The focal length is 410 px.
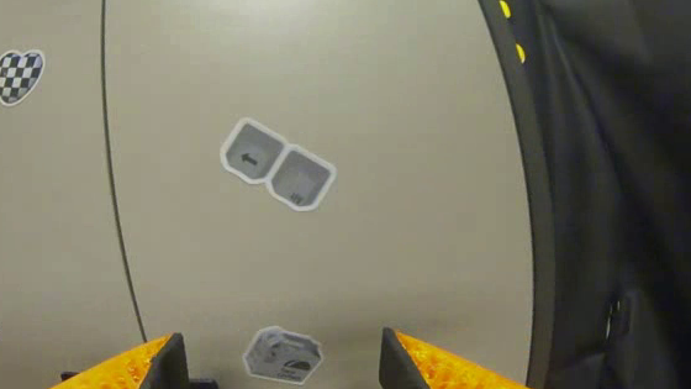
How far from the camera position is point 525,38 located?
35.60 inches

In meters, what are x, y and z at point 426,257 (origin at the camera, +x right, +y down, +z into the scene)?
(0.047, 0.041, 0.223)

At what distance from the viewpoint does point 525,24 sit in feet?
2.984

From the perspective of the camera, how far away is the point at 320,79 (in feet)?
0.712

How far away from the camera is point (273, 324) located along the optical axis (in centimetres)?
21.6

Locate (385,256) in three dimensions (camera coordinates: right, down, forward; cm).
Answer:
(2.3, 3.9, 22.1)

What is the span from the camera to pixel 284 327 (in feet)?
0.710

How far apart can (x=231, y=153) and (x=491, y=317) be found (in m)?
0.194

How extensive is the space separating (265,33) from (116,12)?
0.107m

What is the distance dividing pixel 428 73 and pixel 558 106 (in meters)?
0.864

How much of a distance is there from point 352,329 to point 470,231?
93mm

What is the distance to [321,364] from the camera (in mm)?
219

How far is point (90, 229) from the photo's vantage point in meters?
0.204

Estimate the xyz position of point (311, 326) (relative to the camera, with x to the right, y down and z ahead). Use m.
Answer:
(-0.017, 0.087, 0.218)

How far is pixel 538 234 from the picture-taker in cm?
22.7

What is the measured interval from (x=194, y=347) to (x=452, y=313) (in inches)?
6.15

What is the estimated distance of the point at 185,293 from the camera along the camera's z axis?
211 millimetres

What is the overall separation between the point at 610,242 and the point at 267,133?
0.947 metres
